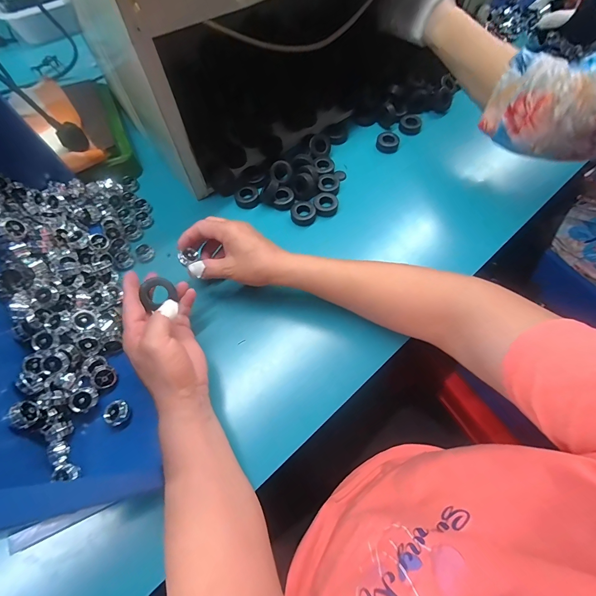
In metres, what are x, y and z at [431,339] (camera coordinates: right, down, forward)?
(0.145, 0.044, 0.343)

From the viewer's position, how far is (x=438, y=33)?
50.2 centimetres

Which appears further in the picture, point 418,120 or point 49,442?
point 418,120

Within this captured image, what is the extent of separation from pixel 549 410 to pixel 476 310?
0.311 ft

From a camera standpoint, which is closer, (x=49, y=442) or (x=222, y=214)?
(x=49, y=442)

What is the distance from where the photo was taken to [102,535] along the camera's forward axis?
31.3 centimetres

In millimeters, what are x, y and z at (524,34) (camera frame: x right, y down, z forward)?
(525, -611, 735)

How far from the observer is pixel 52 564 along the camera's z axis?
30.2 centimetres

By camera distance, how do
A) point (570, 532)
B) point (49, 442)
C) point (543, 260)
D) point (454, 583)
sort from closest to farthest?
point (570, 532) → point (454, 583) → point (49, 442) → point (543, 260)

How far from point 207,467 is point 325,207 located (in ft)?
1.23

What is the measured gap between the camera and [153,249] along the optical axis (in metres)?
0.46

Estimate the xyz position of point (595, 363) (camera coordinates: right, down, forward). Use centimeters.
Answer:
(20.6, 4.5, 22.0)

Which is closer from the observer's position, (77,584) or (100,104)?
(77,584)

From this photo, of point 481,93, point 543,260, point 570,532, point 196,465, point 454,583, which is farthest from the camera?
point 543,260

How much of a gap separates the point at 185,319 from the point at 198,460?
149 mm

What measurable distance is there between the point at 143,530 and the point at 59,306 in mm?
261

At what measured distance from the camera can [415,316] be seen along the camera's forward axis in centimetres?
33.6

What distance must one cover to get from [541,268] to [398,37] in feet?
1.75

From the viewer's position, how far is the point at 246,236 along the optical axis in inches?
14.31

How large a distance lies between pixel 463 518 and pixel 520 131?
1.535ft

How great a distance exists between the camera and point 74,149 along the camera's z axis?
0.47 meters

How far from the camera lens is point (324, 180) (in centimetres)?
50.7

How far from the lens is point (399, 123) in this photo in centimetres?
57.9
